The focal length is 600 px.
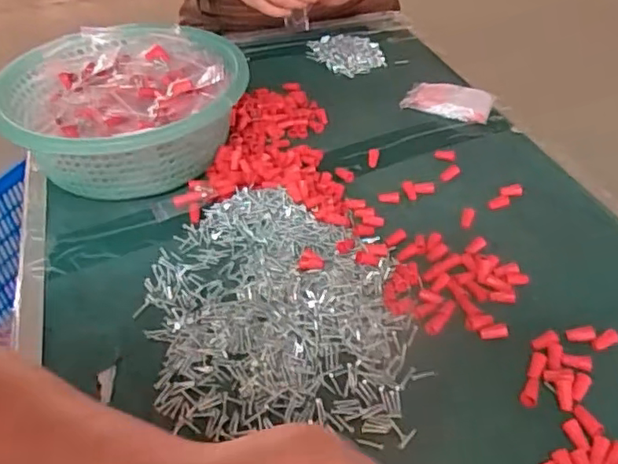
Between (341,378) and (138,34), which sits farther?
(138,34)

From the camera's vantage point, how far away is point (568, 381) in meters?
0.471

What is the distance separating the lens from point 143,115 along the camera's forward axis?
0.654m

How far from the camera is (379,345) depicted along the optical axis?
51.1cm

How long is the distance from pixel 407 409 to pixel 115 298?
0.282 m

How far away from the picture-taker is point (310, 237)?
0.601 metres

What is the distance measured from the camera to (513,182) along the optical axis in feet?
2.184

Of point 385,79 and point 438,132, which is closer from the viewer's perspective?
point 438,132

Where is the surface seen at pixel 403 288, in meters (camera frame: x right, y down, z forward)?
(0.086, 0.051, 0.549)

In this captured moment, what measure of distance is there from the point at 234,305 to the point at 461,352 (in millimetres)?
201

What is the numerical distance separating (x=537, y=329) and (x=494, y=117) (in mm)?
361

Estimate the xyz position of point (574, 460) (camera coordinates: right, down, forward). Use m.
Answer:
(0.181, 0.155, 0.417)

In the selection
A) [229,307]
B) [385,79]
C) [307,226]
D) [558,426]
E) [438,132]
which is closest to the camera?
[558,426]

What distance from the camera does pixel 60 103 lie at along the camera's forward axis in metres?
0.693

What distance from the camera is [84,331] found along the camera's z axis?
54.2 cm

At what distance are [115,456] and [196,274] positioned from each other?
28.8 centimetres

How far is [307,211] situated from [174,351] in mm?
195

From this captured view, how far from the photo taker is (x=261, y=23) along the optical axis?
105.2 cm

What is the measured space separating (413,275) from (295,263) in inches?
4.38

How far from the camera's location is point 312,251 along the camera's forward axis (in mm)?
584

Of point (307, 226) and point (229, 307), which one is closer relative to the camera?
point (229, 307)

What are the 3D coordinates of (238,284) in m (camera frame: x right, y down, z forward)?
(-0.065, 0.048, 0.566)

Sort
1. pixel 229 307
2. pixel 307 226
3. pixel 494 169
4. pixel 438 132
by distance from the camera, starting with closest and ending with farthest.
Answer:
pixel 229 307
pixel 307 226
pixel 494 169
pixel 438 132
